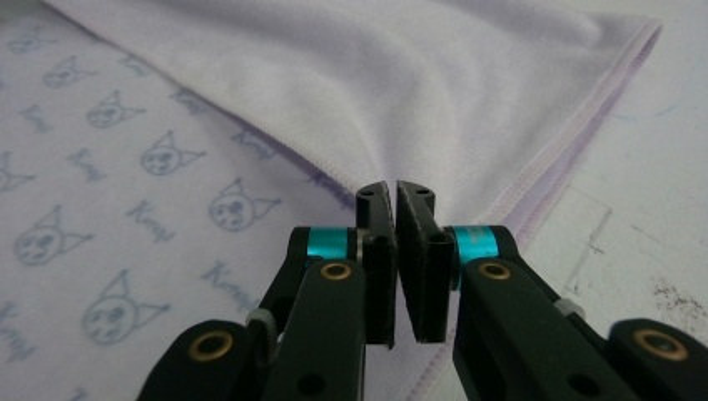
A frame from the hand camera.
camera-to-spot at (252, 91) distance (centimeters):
19.8
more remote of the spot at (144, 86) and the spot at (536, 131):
spot at (144, 86)
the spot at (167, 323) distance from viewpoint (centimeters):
13.5
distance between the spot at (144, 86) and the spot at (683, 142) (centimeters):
29.5
